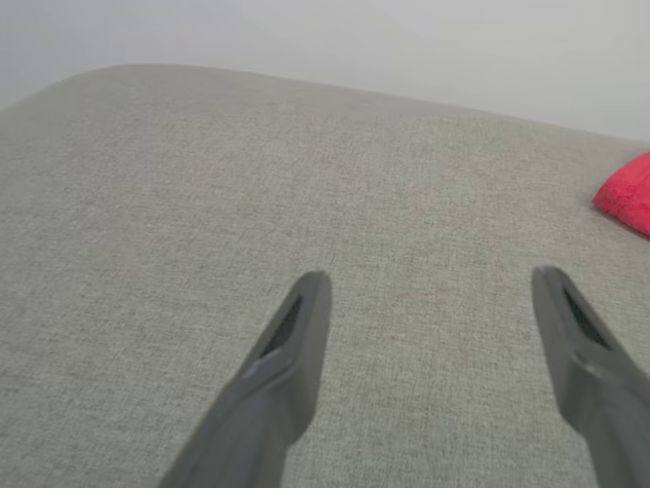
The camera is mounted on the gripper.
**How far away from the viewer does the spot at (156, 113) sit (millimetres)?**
408 mm

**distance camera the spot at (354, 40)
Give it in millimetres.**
540 mm

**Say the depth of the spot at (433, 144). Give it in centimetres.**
36.9 cm

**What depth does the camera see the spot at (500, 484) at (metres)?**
0.184 m

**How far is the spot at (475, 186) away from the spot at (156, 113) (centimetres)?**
24.6 cm

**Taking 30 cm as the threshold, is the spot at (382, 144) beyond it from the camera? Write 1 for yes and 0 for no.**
1

